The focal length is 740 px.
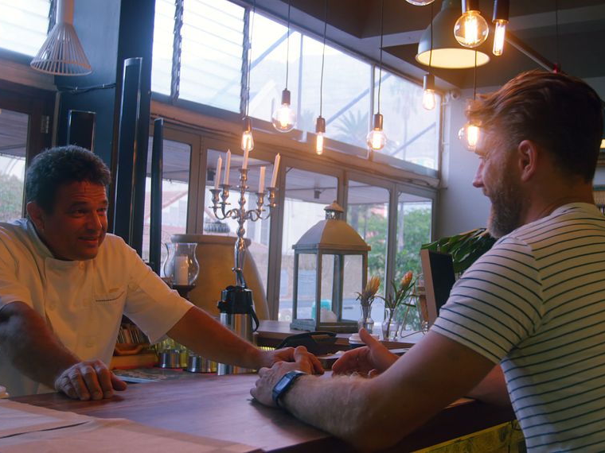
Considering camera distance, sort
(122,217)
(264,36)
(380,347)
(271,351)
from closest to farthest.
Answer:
(380,347) → (271,351) → (122,217) → (264,36)

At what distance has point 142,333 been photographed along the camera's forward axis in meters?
2.96

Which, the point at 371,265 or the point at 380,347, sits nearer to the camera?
the point at 380,347

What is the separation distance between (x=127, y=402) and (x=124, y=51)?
13.0 feet

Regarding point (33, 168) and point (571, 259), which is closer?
point (571, 259)

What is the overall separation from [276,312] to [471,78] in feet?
15.1

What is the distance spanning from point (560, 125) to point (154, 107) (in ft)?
15.9

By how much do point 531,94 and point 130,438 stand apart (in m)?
0.94

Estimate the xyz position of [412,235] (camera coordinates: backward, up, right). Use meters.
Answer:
(-9.51, -0.12, 1.42)

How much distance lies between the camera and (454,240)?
294 centimetres

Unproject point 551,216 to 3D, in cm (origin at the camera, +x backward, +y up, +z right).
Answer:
(-132, 2, 45)

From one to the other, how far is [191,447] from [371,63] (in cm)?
785

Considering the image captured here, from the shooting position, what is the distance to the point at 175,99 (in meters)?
6.11

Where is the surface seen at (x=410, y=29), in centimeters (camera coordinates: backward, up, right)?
(-735, 196, 107)

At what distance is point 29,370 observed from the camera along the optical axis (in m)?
1.82

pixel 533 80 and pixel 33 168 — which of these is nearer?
pixel 533 80

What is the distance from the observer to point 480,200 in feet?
31.4

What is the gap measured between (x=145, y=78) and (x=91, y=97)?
108 centimetres

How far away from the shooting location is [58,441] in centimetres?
107

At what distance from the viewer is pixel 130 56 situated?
500 cm

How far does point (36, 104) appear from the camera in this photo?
17.5ft

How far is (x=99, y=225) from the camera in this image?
230 cm

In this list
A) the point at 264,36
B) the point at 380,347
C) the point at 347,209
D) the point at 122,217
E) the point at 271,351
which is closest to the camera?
the point at 380,347
